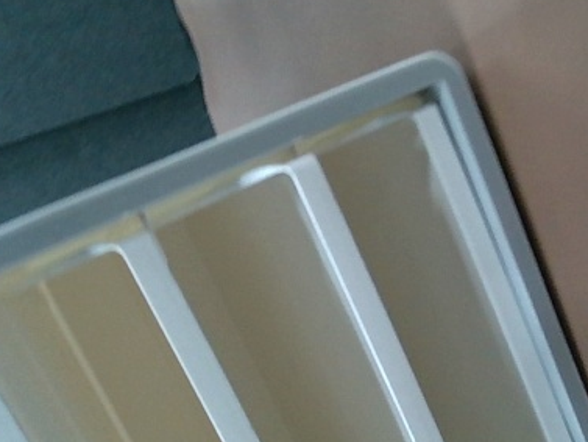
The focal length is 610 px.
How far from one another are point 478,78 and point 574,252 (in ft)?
0.28

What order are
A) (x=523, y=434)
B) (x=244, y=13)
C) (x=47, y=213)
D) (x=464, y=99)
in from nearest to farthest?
(x=47, y=213) < (x=464, y=99) < (x=523, y=434) < (x=244, y=13)

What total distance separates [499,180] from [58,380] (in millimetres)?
248

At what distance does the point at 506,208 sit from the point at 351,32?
0.465 feet

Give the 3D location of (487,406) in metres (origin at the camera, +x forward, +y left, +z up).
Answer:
(0.304, -0.102, -0.098)

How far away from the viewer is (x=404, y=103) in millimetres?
259

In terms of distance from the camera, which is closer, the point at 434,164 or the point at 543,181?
the point at 543,181

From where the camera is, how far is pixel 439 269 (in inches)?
11.59

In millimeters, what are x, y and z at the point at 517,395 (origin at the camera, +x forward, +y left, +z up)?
(287, -111, -87)

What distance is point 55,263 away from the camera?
0.717 feet

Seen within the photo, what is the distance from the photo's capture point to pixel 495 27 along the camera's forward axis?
241 millimetres

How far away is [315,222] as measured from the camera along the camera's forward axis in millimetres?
235

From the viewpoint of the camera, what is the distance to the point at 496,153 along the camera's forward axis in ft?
0.89

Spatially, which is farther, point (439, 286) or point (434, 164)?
point (439, 286)

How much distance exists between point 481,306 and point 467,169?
69 mm

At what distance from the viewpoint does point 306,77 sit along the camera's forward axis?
0.42 meters

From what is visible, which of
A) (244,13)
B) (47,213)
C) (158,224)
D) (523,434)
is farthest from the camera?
(244,13)

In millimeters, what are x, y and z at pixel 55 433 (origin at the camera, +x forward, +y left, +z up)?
(243, 94, -84)

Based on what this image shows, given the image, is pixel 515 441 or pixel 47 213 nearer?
pixel 47 213

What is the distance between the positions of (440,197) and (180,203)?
12.0cm

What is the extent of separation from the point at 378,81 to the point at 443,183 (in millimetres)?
59

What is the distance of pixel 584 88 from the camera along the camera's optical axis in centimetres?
21.1

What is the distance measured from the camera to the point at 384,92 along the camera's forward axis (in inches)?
9.77
